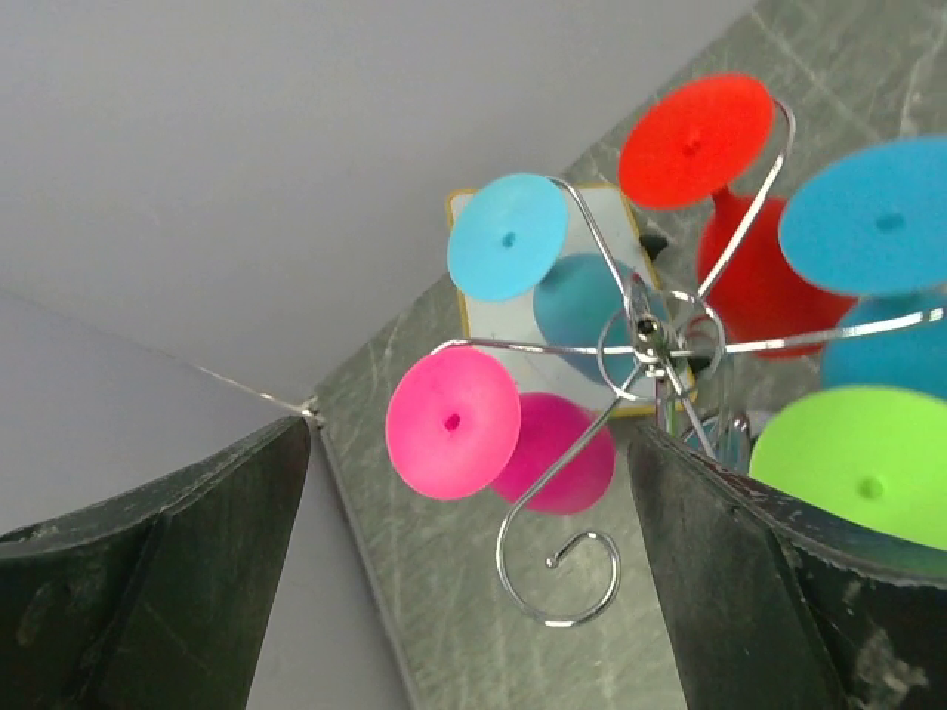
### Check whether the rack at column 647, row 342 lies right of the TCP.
Yes

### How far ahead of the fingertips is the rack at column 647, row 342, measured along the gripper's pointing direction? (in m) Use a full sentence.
Along the tool axis, the rack at column 647, row 342 sits beyond the tool tip by 0.084 m.

